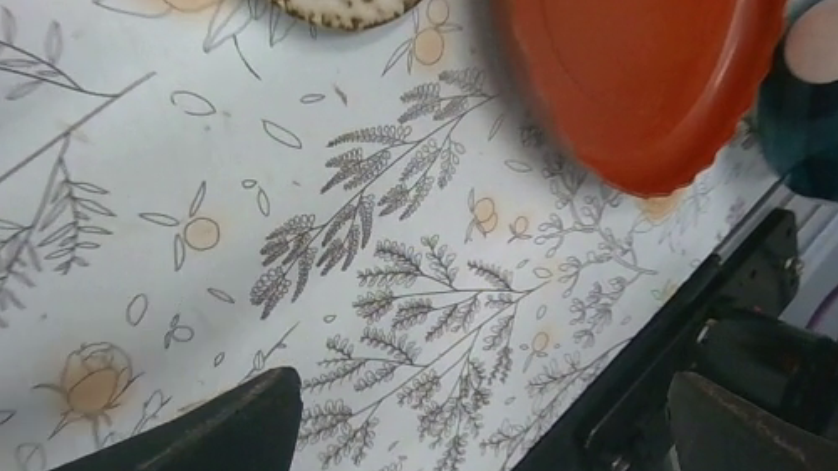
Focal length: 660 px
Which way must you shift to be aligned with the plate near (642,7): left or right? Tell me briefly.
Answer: Aligning the TCP with the plate near (642,7) requires a shift to the right.
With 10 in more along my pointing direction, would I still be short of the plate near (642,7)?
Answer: No
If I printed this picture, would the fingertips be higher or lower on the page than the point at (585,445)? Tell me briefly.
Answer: In the picture, the fingertips appear higher than the point at (585,445).
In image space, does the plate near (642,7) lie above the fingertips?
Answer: Yes.
